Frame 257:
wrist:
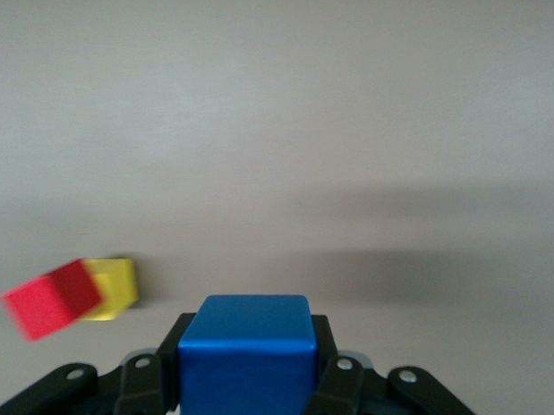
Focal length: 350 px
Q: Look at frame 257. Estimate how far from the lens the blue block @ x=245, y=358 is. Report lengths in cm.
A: 11.8
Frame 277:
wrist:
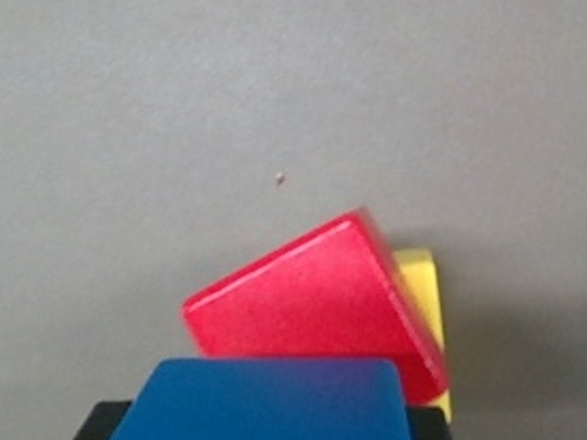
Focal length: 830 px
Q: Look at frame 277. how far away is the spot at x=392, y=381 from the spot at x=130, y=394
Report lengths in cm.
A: 17.3
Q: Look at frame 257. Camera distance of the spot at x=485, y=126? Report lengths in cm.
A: 31.7
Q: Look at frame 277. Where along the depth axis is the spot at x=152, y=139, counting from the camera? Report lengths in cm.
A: 30.4
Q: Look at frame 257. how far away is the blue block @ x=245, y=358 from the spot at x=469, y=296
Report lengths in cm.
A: 30.9
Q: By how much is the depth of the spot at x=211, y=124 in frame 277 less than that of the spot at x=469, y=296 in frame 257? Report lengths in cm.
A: 4.6
